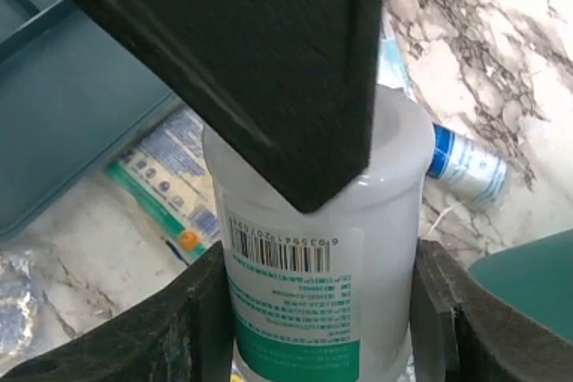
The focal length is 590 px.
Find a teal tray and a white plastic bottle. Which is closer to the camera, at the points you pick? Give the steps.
Teal tray: pixel (2, 93), depth ~ 31.5 cm
White plastic bottle: pixel (317, 279), depth ~ 10.8 cm
Compare the depths: 10.8 < 31.5
Closer to the camera: white plastic bottle
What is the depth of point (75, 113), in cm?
32.5
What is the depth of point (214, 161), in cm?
10.4
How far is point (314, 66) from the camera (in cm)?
8.0
